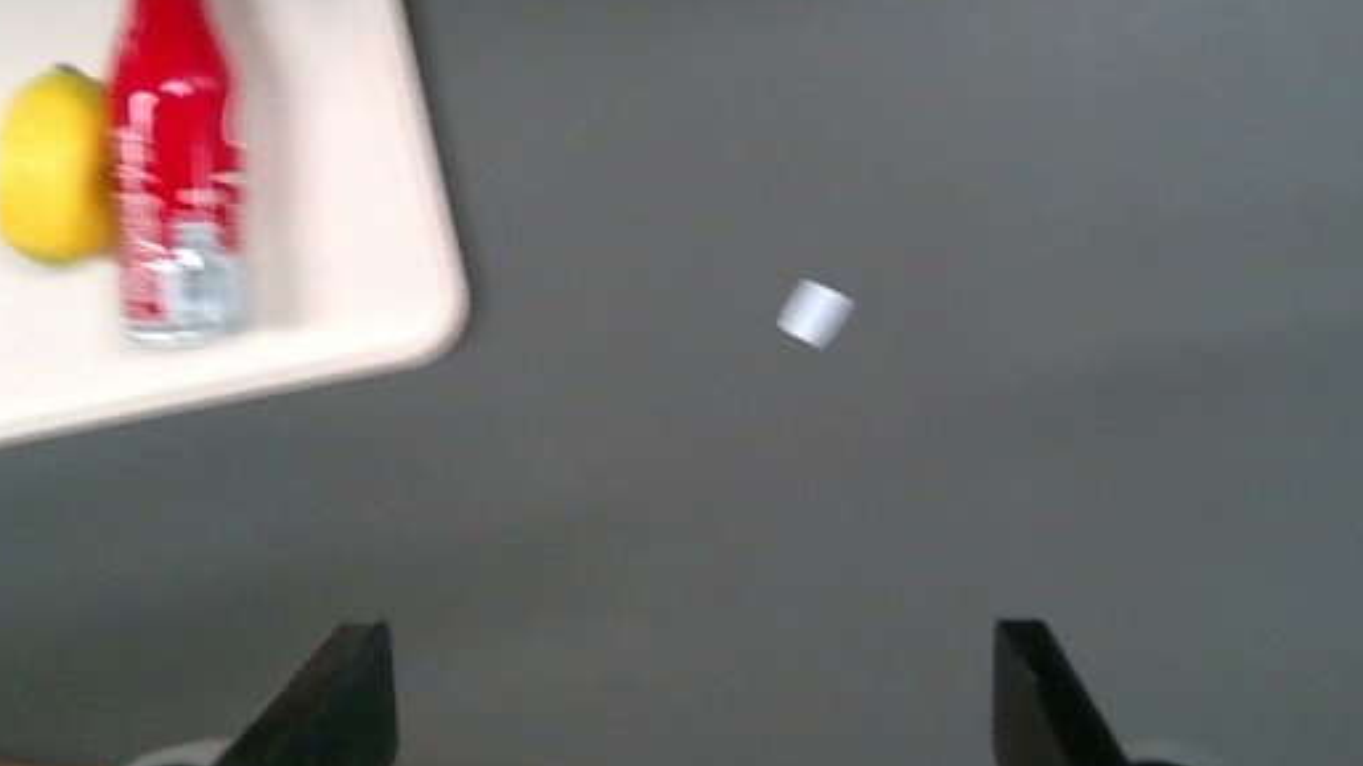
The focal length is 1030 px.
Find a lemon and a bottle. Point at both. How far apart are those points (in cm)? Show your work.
Lemon: at (54, 210), depth ≈ 42.7 cm
Bottle: at (178, 157), depth ≈ 43.5 cm
Gap in the image plane ≈ 5.4 cm
Depth gap = 43.5 - 42.7 = 0.8 cm
Total distance = sqrt(gap in the image plane^2 + depth gap^2) = sqrt(5.4^2 + 0.8^2) = 5.5 cm
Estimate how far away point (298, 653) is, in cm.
51.7
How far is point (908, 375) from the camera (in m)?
0.536
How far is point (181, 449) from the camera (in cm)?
49.7
